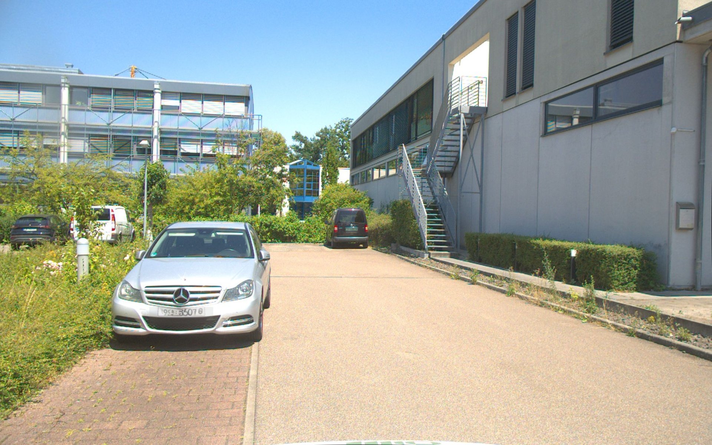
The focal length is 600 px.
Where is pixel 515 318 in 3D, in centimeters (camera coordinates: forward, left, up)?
(965, -247, -153)

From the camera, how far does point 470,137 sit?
23.9 metres

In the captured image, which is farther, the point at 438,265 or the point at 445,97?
the point at 445,97

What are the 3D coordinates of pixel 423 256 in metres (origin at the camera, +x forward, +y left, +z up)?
(21.55, -2.23, -1.28)

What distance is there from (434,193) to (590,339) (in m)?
21.1

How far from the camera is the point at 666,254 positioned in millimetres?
12145

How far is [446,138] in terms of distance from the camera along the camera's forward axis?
27.1m

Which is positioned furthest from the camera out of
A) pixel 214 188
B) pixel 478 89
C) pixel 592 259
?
pixel 214 188

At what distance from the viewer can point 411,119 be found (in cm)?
3481

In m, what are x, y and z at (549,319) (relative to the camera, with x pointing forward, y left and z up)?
(9.65, -3.02, -1.55)

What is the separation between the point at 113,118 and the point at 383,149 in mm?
18882

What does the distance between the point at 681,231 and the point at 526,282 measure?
324 centimetres

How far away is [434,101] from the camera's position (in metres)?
29.1

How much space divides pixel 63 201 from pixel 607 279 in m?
29.4

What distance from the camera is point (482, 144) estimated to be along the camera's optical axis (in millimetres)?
22283

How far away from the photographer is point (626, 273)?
38.8 feet

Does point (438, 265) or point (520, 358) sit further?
point (438, 265)

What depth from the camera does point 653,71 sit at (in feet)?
47.4

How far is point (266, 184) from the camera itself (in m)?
35.2

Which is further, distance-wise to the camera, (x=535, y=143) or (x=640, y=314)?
(x=535, y=143)

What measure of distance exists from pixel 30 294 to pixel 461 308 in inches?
264

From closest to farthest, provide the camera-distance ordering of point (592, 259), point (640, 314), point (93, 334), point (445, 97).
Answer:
1. point (93, 334)
2. point (640, 314)
3. point (592, 259)
4. point (445, 97)

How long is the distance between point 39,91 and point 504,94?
33.7 meters
